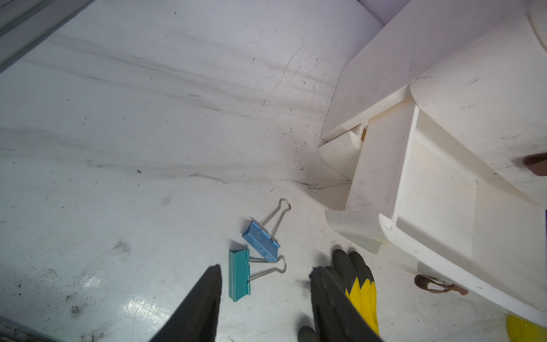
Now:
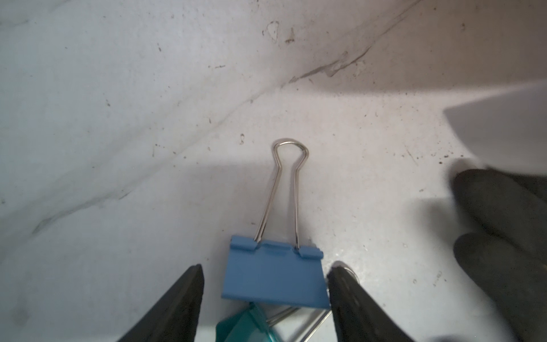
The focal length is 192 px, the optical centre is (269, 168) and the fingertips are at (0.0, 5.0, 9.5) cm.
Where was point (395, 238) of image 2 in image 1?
[305, 260]
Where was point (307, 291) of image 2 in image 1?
[270, 256]
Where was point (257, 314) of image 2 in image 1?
[248, 253]
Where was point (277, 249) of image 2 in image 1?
[266, 234]
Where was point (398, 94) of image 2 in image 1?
[327, 208]
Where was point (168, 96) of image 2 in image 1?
[257, 161]
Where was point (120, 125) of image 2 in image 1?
[237, 160]
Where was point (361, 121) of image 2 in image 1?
[312, 210]
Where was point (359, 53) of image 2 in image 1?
[321, 187]
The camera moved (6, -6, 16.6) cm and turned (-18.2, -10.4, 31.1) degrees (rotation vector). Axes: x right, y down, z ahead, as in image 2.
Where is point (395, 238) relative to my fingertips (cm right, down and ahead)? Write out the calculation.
Match in image 1: (305, 260)
Lens distortion: small, but non-square pixels can throw off triangulation
Depth ~ 11.7 cm
Right of the camera ~ 7.7 cm
Down from the camera ~ 4.0 cm
From the fingertips = (right, down, depth) - fingertips = (7.7, 4.0, 11.7) - (0.0, 5.0, 9.5) = (7.7, -1.0, 2.2) cm
Between the fingers? no
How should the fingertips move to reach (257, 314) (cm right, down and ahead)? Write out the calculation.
Match in image 1: (248, 253)
Lens distortion: small
With the camera's turn undone = (248, 253) rotated by (18.2, 10.4, -31.1) degrees = (310, 180)
Parallax in y = 180 - 314 = -134 px
Pixels from centre = 180 - 168 = 12 px
Depth = (focal length * move down - pixels from centre * move ahead) / parallax = (192 * (-6) - 12 * 16.6) / (-134) = (-1152 - 199.2) / (-134) = -1351.2 / (-134) = 10.1 cm
Right of the camera ~ -0.6 cm
Down from the camera ~ 7.2 cm
From the fingertips = (right, down, depth) - fingertips = (-0.6, 7.2, 10.1) - (0.0, 5.0, 9.5) = (-0.6, 2.2, 0.6) cm
Between the fingers? no
